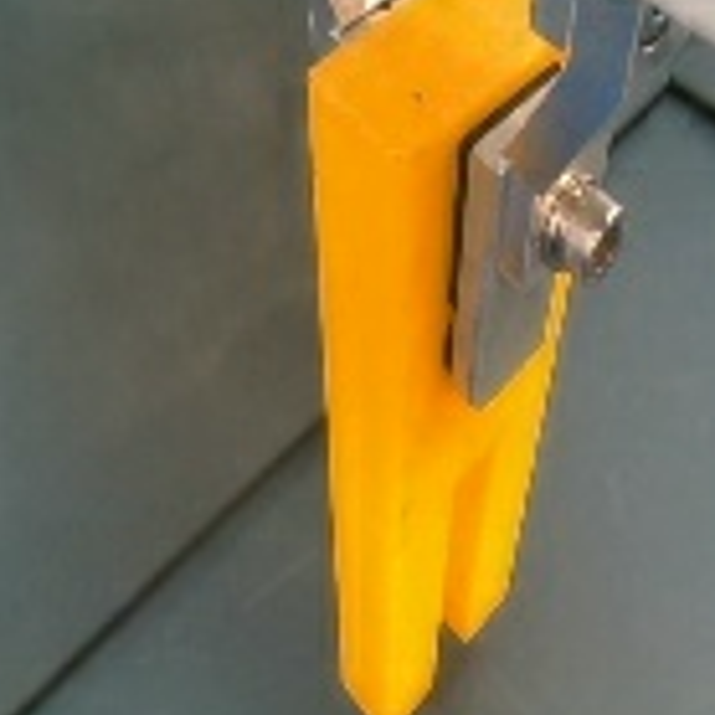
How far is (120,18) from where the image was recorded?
275 mm

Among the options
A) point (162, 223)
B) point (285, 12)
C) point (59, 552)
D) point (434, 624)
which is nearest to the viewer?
point (434, 624)

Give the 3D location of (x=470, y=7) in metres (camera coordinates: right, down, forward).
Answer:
(0.018, -0.041, 0.129)

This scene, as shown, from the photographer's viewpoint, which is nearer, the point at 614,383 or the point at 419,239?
the point at 419,239

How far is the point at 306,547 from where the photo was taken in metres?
0.284

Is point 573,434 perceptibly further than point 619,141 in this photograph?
No

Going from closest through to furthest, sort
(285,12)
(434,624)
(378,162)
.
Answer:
(378,162), (434,624), (285,12)

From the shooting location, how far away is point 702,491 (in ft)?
0.955

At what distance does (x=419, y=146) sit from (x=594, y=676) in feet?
0.611

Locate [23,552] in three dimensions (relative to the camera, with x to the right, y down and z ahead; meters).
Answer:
(-0.104, 0.046, 0.252)

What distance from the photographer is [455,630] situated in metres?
0.245

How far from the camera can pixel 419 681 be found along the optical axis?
222 mm

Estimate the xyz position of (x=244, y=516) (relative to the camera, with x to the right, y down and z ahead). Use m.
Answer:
(-0.041, 0.044, 0.292)

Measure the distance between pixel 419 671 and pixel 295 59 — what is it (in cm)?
17.7

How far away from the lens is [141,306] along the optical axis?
0.902 feet

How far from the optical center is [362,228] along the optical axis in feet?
0.413

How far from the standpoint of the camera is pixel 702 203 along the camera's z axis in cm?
37.6

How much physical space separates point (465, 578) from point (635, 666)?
7.5 cm

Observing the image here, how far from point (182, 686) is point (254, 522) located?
5.2cm

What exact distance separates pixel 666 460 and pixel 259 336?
0.156 m

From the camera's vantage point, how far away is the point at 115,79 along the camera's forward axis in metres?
0.273

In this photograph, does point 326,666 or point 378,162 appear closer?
point 378,162
